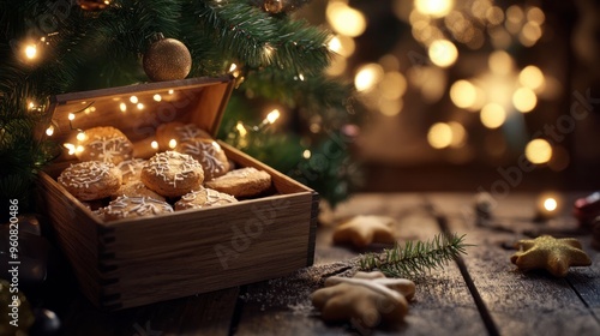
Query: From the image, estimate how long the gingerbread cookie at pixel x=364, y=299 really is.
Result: About 8.5 cm
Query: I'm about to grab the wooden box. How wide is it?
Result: About 25.6 cm
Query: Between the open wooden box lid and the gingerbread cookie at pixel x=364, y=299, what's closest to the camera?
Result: The gingerbread cookie
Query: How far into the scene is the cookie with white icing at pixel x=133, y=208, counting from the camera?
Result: About 105.2 cm
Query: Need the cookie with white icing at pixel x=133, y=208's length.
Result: About 6.5 cm
